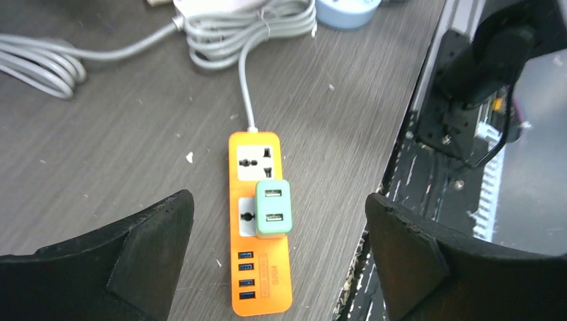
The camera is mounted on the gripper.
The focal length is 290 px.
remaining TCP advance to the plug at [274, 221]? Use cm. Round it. roughly 2 cm
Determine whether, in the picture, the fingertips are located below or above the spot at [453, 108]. below
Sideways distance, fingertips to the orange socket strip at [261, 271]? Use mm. left 16 mm
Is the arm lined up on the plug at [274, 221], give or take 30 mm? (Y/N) N
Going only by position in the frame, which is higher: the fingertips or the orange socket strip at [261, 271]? the fingertips
